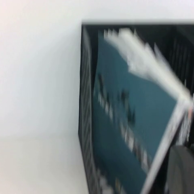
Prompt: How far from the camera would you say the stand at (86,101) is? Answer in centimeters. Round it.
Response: Its depth is about 44 centimeters.

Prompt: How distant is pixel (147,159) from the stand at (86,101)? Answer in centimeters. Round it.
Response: My estimate is 16 centimeters.

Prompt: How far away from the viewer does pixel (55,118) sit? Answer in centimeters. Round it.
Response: Maybe 55 centimeters.

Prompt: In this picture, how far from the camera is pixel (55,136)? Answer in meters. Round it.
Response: 0.58 meters or so.

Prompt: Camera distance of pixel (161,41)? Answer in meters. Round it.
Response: Roughly 0.46 meters.

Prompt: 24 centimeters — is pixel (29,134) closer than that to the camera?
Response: no

